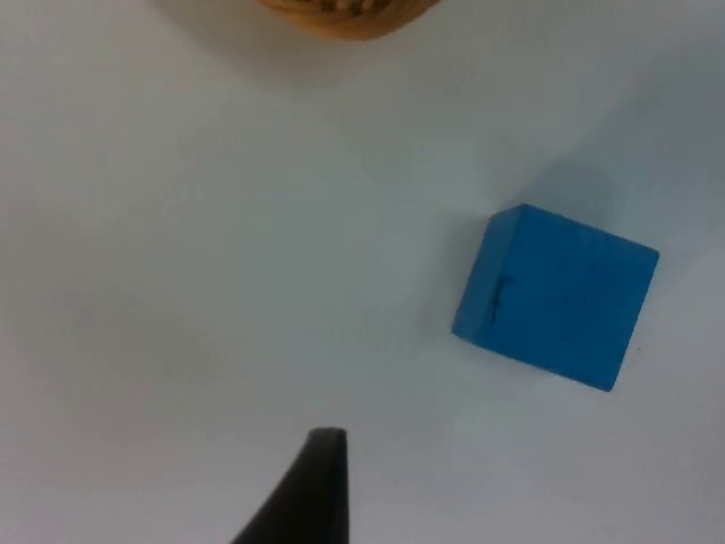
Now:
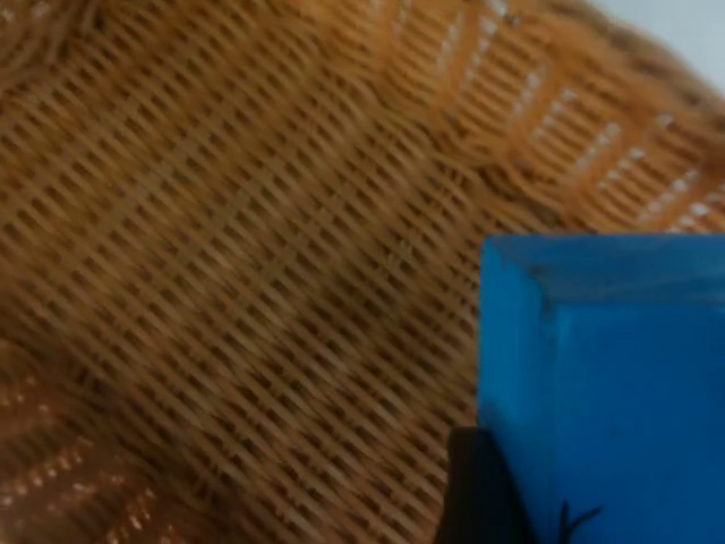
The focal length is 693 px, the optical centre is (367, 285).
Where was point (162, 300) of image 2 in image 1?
out of view
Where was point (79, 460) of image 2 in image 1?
out of view
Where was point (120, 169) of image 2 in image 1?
out of view
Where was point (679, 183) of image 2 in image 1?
out of view
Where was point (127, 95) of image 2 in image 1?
out of view
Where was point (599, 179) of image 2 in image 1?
out of view
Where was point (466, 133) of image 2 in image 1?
out of view
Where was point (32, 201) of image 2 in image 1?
out of view
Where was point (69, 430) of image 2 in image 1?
out of view
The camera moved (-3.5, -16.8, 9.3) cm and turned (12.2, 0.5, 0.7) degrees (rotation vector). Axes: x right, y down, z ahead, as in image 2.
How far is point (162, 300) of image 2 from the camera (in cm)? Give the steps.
Same point in image 1: out of view, so can't triangulate
Depth ~ 21.1 cm
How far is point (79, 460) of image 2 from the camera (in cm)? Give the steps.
Same point in image 1: out of view, so can't triangulate
Depth ~ 18.3 cm
